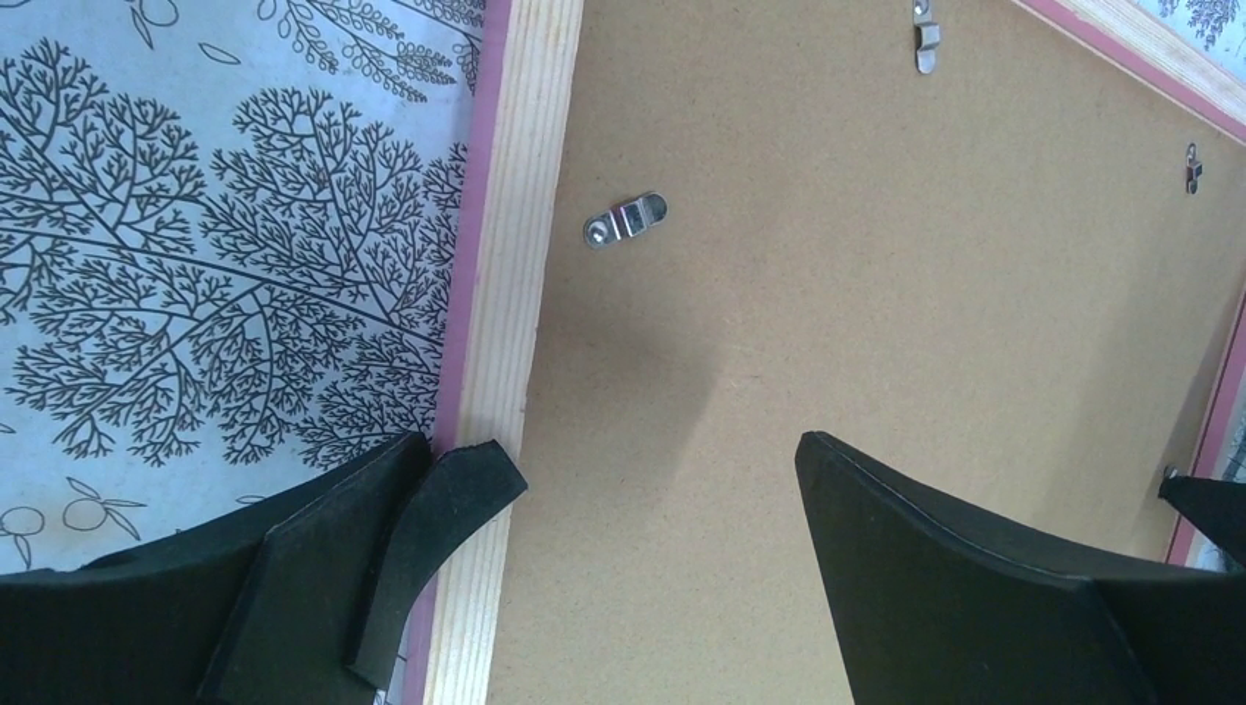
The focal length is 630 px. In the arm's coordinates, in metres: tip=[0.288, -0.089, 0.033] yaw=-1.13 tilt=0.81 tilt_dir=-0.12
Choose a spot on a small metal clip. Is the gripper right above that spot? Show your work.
Small metal clip: at (638, 213)
Going straight down, the gripper lands at: (572, 411)
Gap right in the picture ≈ 0.019 m
Gap up in the picture ≈ 0.052 m
Picture right, in the arm's axes = (cos(yaw), sin(yaw)) = (cos(-1.13), sin(-1.13)) = (0.427, -0.904)
Picture up, in the arm's axes = (-sin(yaw), cos(yaw)) = (0.904, 0.427)
Move = gap right × picture right + gap up × picture up = 0.019 × (0.427, -0.904) + 0.052 × (0.904, 0.427) = (0.055, 0.005) m
Target = tip + move = (0.288, -0.089) + (0.055, 0.005) = (0.343, -0.084) m
Length of the move = √(0.055² + 0.005²) = 0.055 m
Lined up (within 0.02 m)? 0.055 ≥ 0.02, so no
